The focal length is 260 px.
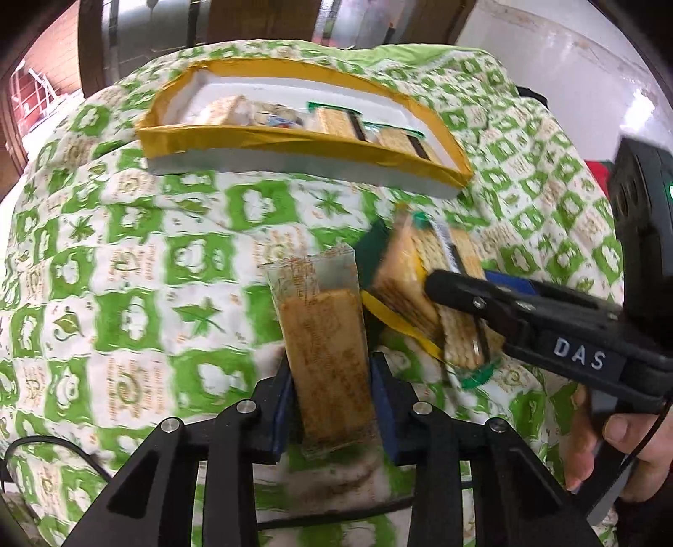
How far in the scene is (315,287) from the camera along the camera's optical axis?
0.109 m

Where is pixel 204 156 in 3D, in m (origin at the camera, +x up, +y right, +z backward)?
(0.094, -0.091, -0.149)

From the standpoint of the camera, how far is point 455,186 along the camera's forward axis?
21.9 cm

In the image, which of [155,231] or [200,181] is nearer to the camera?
[155,231]

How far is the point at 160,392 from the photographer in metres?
0.098

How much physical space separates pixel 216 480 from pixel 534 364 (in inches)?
4.06

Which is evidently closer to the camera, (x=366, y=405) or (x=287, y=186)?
(x=366, y=405)

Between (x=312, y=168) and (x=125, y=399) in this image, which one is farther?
(x=312, y=168)

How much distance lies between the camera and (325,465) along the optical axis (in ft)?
0.328

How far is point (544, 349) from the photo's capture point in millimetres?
65

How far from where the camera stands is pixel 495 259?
0.207 metres

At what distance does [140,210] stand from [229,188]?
0.067 metres

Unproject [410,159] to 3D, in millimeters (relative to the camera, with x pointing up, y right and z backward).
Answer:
(104, 62, -180)

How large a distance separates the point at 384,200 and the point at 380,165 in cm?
3.0

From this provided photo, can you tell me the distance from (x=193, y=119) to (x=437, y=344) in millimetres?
284

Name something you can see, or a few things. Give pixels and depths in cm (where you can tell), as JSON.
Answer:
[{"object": "dark green packet", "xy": [374, 248], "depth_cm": 16.7}, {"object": "brown biscuit packet", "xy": [324, 328], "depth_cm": 10.6}, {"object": "black cable", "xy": [48, 439]}]

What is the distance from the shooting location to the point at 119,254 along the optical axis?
4.66 inches

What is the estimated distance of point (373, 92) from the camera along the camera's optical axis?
0.908ft
